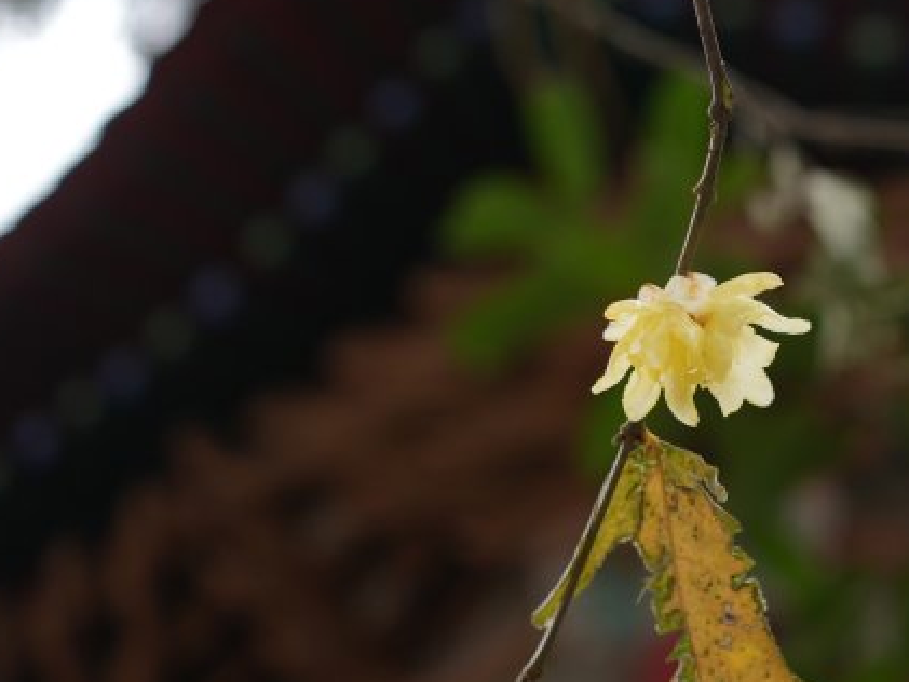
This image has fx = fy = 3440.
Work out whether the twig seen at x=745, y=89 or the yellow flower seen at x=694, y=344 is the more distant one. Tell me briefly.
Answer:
The twig lies farther out.
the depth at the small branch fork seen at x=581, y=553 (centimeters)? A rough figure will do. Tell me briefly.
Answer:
Close to 41 cm.
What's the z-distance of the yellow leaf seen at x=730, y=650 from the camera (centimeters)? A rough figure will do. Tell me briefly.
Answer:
That's 44 cm.
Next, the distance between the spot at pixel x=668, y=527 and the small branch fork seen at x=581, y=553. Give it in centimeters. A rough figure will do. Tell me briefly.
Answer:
My estimate is 3 cm.
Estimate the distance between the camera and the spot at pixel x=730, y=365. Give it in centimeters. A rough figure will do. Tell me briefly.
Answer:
42 cm, roughly.
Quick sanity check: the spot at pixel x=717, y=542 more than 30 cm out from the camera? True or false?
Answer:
True.
